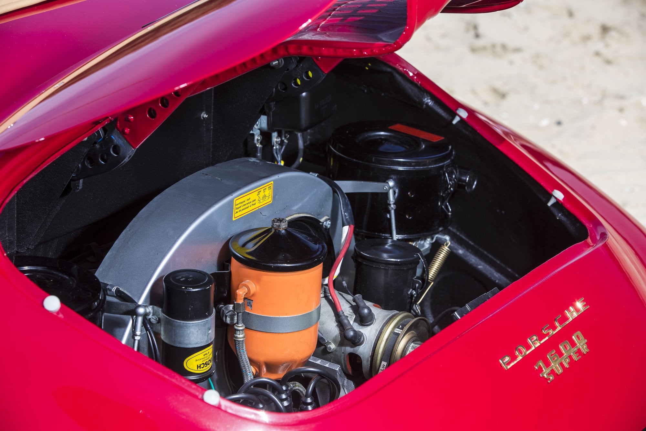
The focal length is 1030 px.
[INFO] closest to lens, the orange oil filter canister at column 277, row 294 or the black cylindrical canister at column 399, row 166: the orange oil filter canister
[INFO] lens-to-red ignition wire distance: 1.21 m
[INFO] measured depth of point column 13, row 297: 0.98 m
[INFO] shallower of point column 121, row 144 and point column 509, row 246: point column 121, row 144
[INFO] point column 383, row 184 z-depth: 1.37 m
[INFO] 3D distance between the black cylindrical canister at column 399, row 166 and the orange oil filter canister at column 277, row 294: 0.35 m
